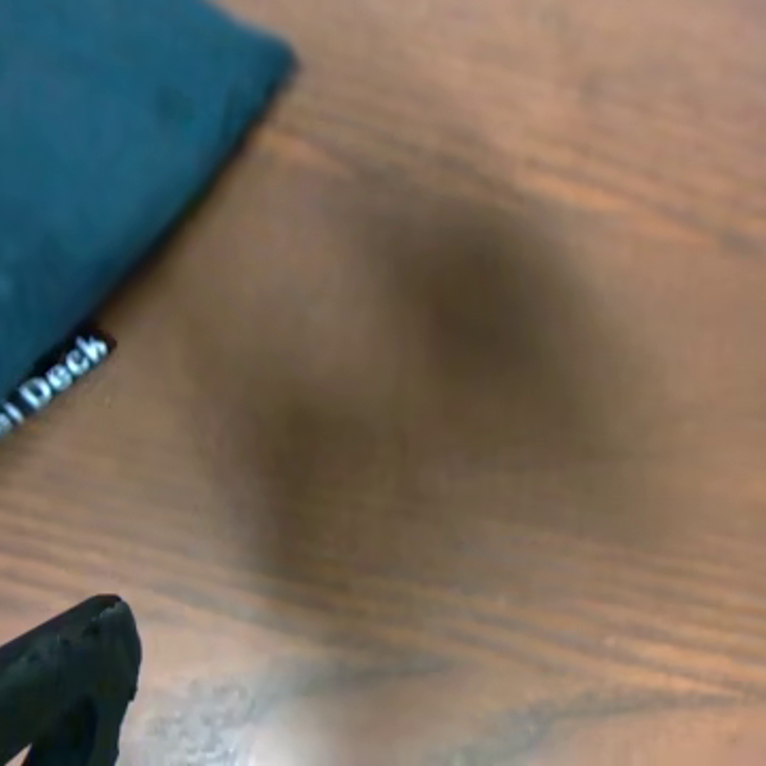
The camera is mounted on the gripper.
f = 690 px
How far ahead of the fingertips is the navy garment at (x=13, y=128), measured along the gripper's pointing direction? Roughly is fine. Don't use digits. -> Fourteen centimetres
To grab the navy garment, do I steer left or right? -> Left
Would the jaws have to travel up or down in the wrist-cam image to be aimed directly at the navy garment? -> Up
